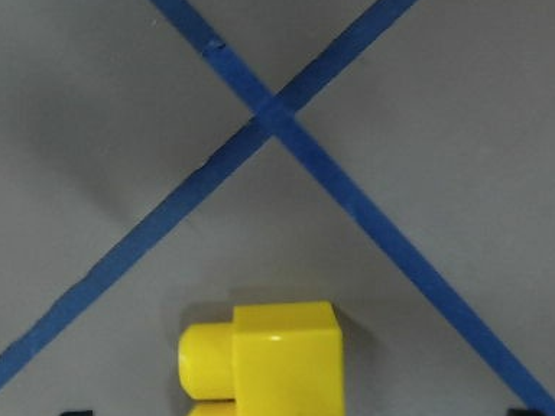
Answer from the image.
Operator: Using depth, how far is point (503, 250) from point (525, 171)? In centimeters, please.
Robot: 3.2
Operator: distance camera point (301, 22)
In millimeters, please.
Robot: 242
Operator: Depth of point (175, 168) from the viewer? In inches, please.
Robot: 9.8
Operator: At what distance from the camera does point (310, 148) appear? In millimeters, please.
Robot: 251
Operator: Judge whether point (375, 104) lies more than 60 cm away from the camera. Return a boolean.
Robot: false
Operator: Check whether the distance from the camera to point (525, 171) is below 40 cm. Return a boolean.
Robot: true
